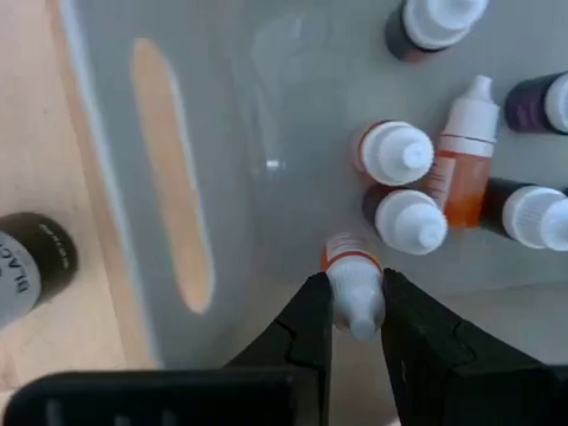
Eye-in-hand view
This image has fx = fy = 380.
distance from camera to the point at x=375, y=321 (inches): 3
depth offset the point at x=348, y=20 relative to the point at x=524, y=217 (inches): 1
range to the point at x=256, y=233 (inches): 6
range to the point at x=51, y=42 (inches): 6
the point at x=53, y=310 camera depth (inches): 6
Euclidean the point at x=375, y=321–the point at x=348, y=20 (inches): 4
